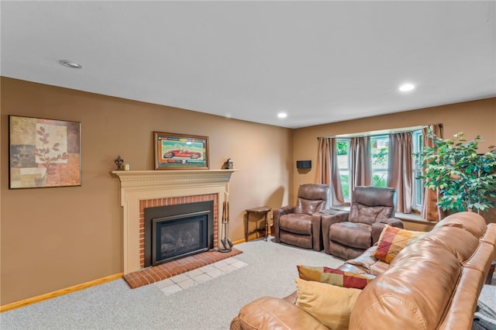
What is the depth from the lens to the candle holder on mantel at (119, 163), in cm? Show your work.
Edge pixels: (118, 155), (118, 170)
Physical size parallel to the image plane ≈ 20.0 cm
Apparent size = 170 − 155 = 15 px
Focal length ≈ 240 px
Distance = focal length × physical size ÷ apparent size = 240 × 20.0 ÷ 15 = 320.0 cm
